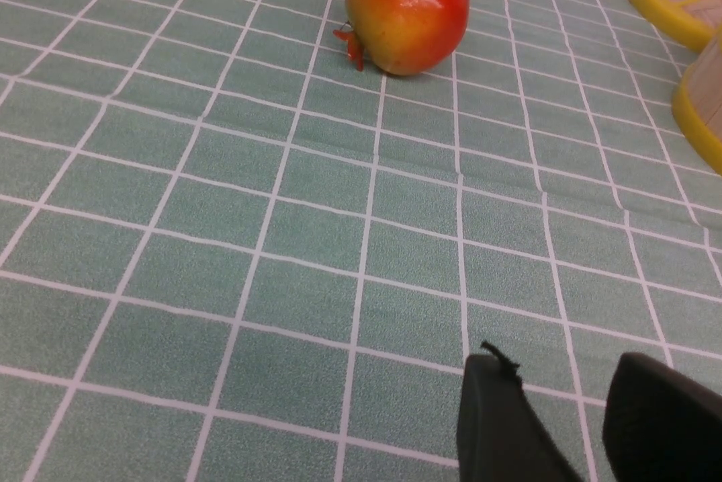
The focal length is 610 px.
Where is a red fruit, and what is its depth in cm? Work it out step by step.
Location: (408, 31)
Endpoints: (337, 36), (463, 36)
Apparent size = 463 - 337 = 126 px
Real size ≈ 8.0 cm
Distance from the camera = focal length · real size / apparent size = 610 · 8.0 / 126 = 38.7 cm
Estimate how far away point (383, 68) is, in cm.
39.4
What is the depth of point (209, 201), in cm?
28.8
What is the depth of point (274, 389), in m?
0.228
